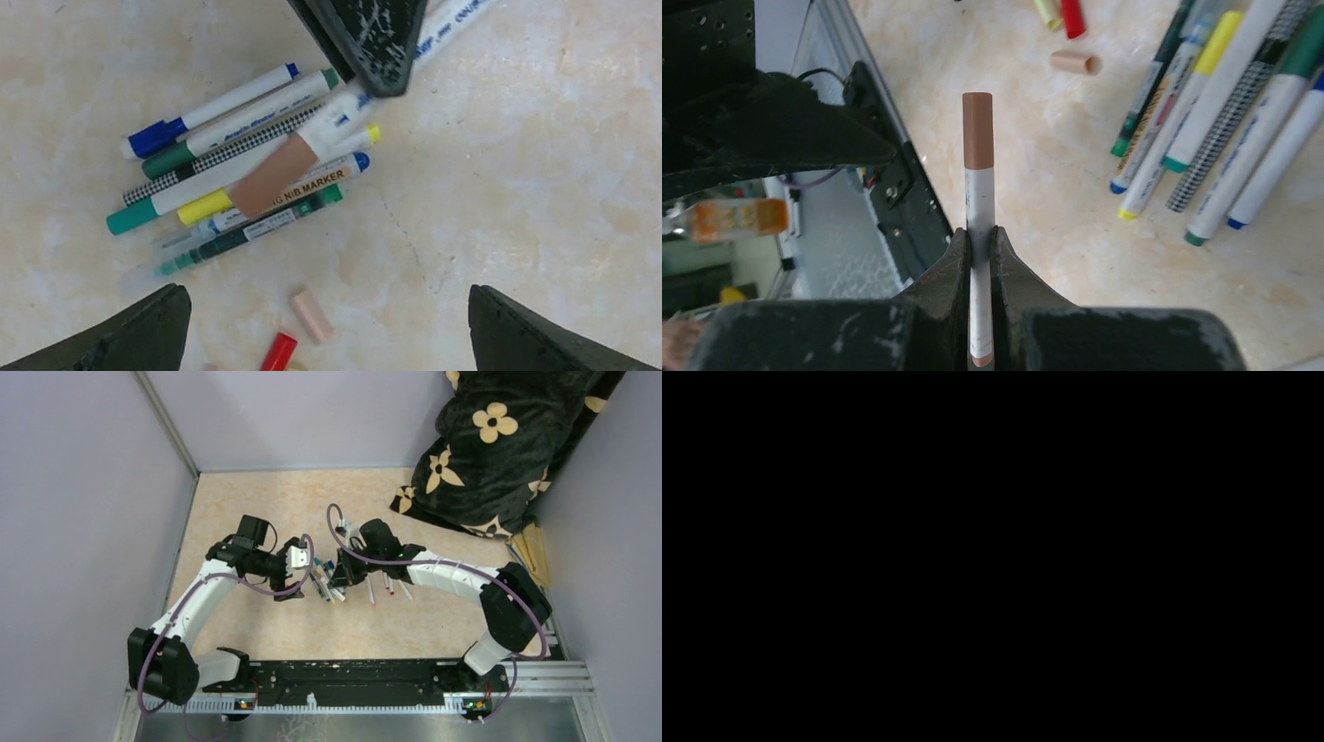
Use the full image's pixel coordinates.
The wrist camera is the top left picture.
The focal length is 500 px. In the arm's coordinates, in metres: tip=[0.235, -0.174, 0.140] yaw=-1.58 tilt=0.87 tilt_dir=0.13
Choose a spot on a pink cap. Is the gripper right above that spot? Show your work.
Pink cap: pixel (310, 316)
Where the gripper would land: (363, 269)
Error right in the image ≈ -0.028 m
Error up in the image ≈ -0.025 m
Image right, in the arm's axes = (cos(yaw), sin(yaw)) = (cos(-1.58), sin(-1.58)) = (-0.009, -1.000)
Image up, in the arm's axes = (-sin(yaw), cos(yaw)) = (1.000, -0.009)
Move = error right · image right + error up · image up = -0.028 · (-0.009, -1.000) + (-0.025) · (1.000, -0.009) = (-0.025, 0.028) m
Target = tip + move = (0.235, -0.174) + (-0.025, 0.028) = (0.210, -0.146) m
Distance to move = √((-0.025)² + 0.028²) = 0.038 m
Lined up (within 0.02 m)? 0.038 ≥ 0.02, so no
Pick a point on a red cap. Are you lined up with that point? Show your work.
Red cap: pixel (276, 359)
Where the gripper would land: (363, 269)
Error right in the image ≈ -0.048 m
Error up in the image ≈ -0.049 m
Image right, in the arm's axes = (cos(yaw), sin(yaw)) = (cos(-1.58), sin(-1.58)) = (-0.009, -1.000)
Image up, in the arm's axes = (-sin(yaw), cos(yaw)) = (1.000, -0.009)
Move = error right · image right + error up · image up = -0.048 · (-0.009, -1.000) + (-0.049) · (1.000, -0.009) = (-0.049, 0.048) m
Target = tip + move = (0.235, -0.174) + (-0.049, 0.048) = (0.186, -0.126) m
Distance to move = √((-0.049)² + 0.048²) = 0.069 m
Lined up (within 0.02 m)? 0.069 ≥ 0.02, so no
